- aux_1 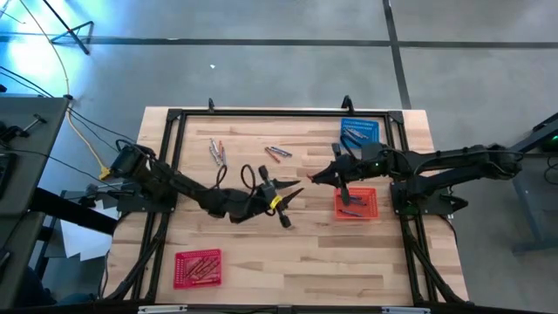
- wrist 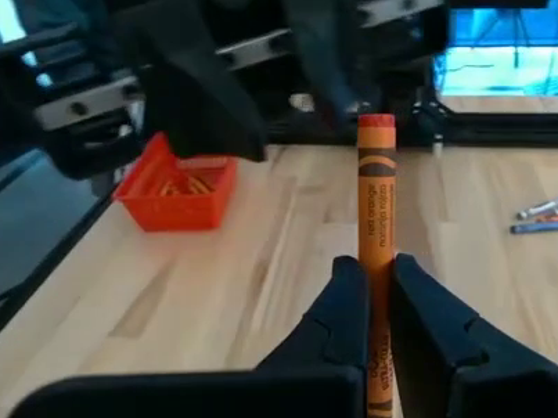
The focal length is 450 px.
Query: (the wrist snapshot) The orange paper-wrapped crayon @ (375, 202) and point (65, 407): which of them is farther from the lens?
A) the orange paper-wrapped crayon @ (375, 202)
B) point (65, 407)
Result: A) the orange paper-wrapped crayon @ (375, 202)
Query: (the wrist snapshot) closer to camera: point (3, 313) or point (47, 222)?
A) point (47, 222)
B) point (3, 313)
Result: B) point (3, 313)
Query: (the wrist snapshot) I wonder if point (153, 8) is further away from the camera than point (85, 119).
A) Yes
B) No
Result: B) No
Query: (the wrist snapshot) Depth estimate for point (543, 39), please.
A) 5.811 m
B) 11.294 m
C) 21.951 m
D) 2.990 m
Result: D) 2.990 m
